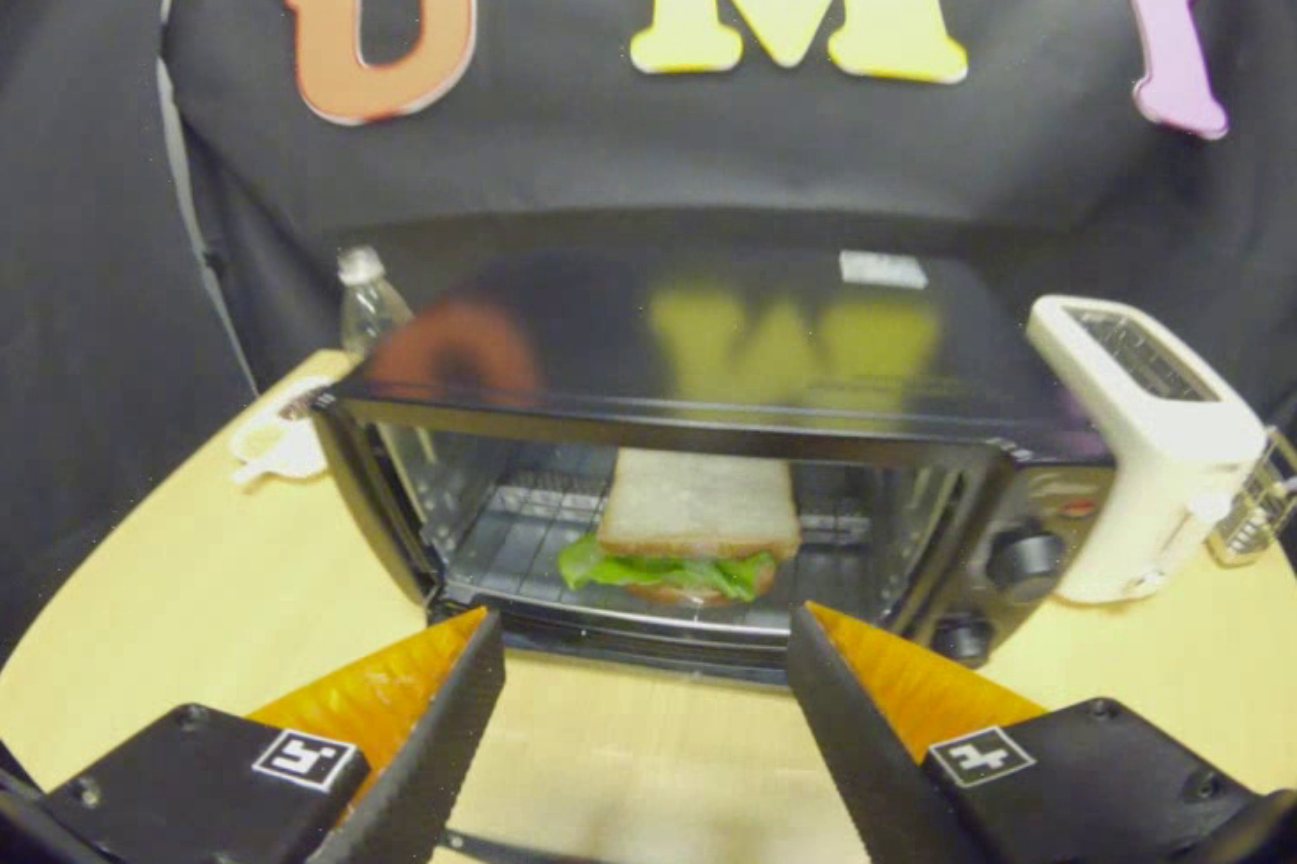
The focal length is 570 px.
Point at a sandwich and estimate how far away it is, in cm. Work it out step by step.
Position in the image: (693, 541)
Endpoints: (600, 521), (799, 536)
Apparent span = √((799 - 600)² + (536 - 521)²) = 200 px
Real span ≈ 11.4 cm
Depth = focal length × real span / apparent span = 570 × 11.4 / 200 = 32.5 cm
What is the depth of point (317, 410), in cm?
21.8
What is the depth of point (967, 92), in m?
0.43
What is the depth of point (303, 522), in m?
0.44
